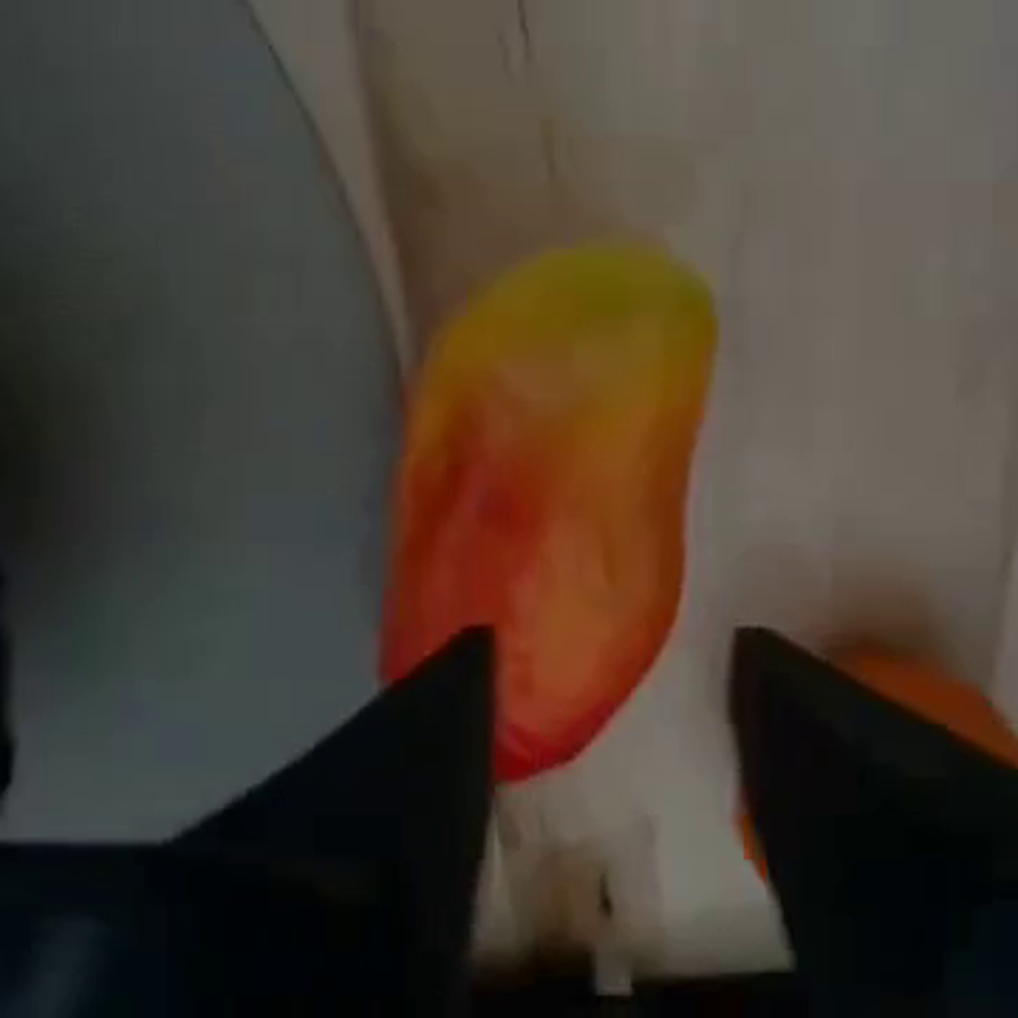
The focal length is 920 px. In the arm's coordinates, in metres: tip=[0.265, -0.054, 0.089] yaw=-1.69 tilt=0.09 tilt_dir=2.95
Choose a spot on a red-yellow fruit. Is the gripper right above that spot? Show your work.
Red-yellow fruit: pixel (541, 510)
Spot straight below the gripper: (610, 512)
Gap right in the image ≈ -0.012 m
Gap up in the image ≈ 0.001 m
Image right, in the arm's axes = (cos(yaw), sin(yaw)) = (cos(-1.69), sin(-1.69)) = (-0.119, -0.993)
Image up, in the arm's axes = (-sin(yaw), cos(yaw)) = (0.993, -0.119)
Move = gap right × image right + gap up × image up = -0.012 × (-0.119, -0.993) + 0.001 × (0.993, -0.119) = (0.002, 0.012) m
Target = tip + move = (0.265, -0.054) + (0.002, 0.012) = (0.267, -0.042) m
Length of the move = √(0.002² + 0.012²) = 0.012 m
Lined up (within 0.02 m)? 0.012 < 0.02, so yes
